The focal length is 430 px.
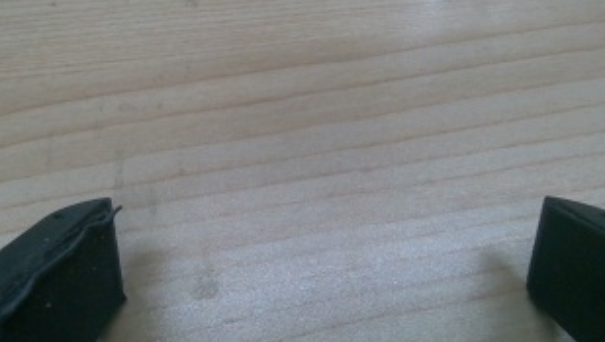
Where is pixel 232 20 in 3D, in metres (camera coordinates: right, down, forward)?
(-0.022, -0.047, 0.133)

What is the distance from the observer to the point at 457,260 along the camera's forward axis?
0.100 m

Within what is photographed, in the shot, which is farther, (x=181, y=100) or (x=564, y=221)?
(x=181, y=100)

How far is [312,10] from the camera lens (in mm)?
137

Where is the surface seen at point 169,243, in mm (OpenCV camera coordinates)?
(-32, 17, 98)

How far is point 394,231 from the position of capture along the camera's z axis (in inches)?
4.04

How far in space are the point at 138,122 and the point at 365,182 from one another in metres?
0.063

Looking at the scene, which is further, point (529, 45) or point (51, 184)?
point (529, 45)

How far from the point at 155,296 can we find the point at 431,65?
0.324 feet

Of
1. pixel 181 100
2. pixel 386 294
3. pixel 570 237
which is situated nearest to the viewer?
pixel 570 237

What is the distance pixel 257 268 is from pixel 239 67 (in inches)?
2.38

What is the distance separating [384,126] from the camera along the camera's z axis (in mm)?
117

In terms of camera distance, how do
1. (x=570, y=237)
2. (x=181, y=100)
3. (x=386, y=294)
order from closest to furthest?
(x=570, y=237), (x=386, y=294), (x=181, y=100)

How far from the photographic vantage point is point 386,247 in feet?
0.330

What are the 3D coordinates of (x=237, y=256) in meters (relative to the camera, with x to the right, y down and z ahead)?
(-0.015, 0.020, 0.098)

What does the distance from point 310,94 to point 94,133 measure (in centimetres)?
6.0

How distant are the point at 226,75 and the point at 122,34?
1.45 inches

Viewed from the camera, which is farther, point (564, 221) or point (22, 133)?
point (22, 133)

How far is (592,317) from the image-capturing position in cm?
7.2

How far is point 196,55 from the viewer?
12.6 centimetres

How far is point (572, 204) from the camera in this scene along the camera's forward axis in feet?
0.257

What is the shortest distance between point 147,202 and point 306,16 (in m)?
0.076

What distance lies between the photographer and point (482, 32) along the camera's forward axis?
13.6 centimetres
